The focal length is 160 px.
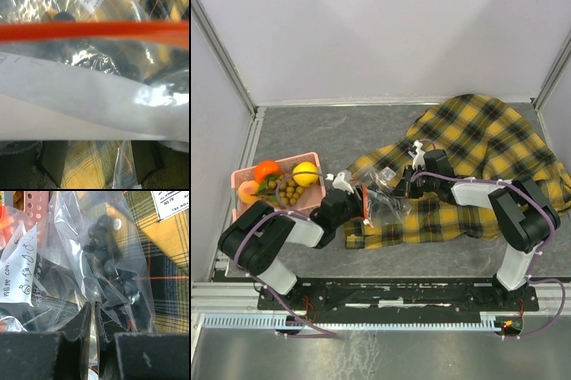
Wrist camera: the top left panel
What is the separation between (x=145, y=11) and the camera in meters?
0.260

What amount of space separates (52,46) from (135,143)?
109mm

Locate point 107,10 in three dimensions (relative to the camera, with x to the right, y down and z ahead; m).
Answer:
(0.016, -0.107, 0.198)

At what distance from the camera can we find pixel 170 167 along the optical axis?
0.193 feet

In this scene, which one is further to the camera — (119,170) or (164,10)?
(164,10)

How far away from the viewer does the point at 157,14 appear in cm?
28.5

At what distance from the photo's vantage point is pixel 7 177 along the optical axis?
0.054 metres

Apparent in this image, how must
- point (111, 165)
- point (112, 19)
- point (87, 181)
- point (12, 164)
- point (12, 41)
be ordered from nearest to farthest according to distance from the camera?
point (12, 164)
point (12, 41)
point (87, 181)
point (111, 165)
point (112, 19)

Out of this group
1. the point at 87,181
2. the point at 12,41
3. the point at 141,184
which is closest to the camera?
the point at 141,184

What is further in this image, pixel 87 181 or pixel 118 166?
pixel 118 166

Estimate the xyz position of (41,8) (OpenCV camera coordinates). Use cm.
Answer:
(-4.6, -7.5, 13.8)

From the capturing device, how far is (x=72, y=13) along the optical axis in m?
0.160

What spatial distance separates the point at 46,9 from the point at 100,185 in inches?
7.20

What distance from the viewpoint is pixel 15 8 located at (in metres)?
0.125

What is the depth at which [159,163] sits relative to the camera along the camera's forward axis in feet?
0.229

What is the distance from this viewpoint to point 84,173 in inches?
6.15

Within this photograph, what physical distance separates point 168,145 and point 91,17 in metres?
0.158

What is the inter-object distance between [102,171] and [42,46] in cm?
14.0

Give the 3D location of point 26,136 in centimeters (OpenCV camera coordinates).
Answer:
(-3.1, 2.0, 7.3)

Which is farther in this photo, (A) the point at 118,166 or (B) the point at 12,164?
(A) the point at 118,166

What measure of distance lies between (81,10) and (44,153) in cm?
15.0

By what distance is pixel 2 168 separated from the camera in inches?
1.97
